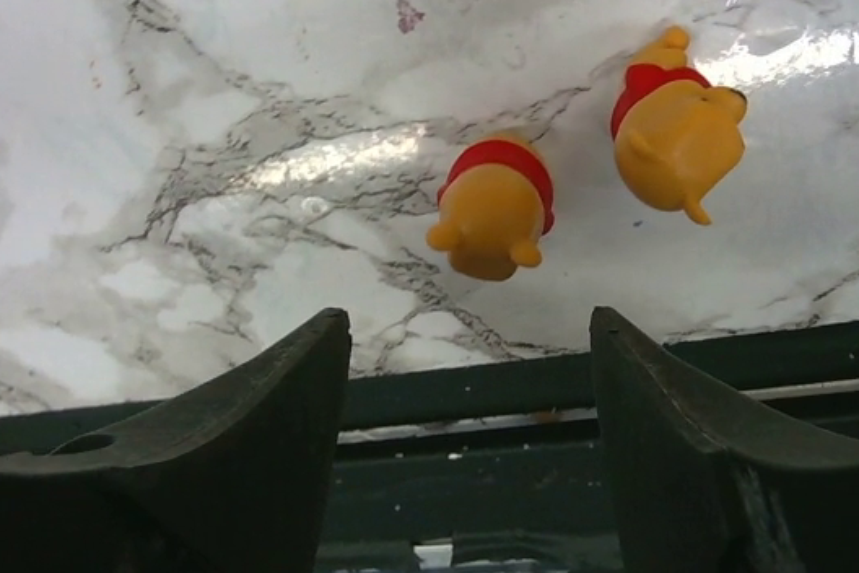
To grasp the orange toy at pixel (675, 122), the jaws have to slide right.
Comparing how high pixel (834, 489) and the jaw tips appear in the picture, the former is lower.
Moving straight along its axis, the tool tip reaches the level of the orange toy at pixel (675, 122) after 1.4 centimetres.
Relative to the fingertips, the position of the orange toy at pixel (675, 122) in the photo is higher.
